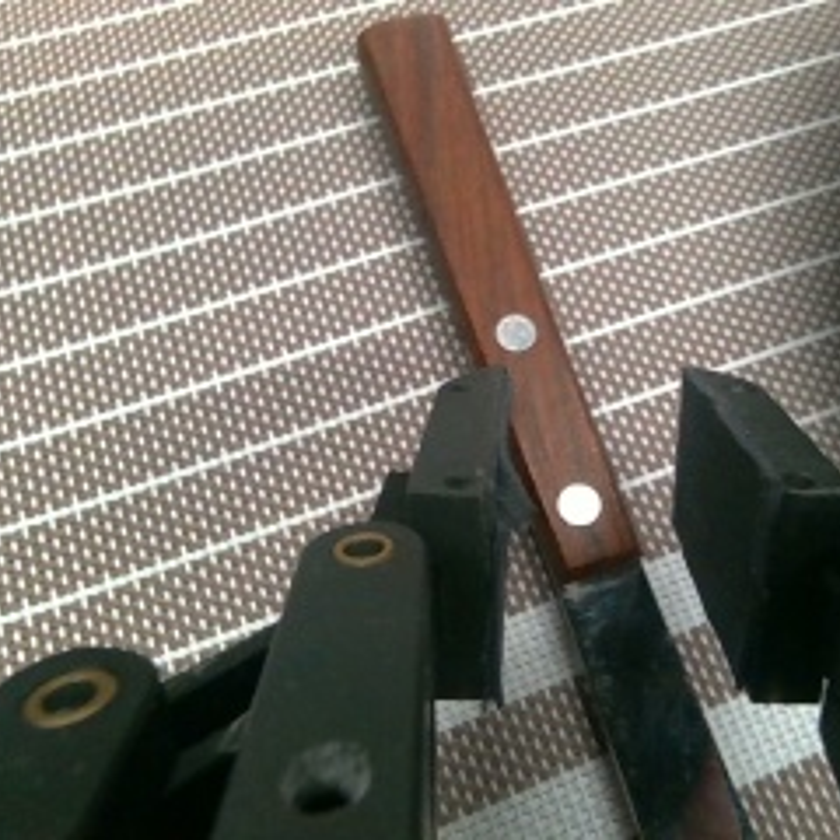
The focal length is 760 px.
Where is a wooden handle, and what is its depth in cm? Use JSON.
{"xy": [407, 50], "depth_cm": 12.6}
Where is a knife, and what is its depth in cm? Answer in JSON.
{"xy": [638, 694], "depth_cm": 10.4}
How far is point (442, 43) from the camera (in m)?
0.127
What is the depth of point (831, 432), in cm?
12.2
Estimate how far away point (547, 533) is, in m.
0.109
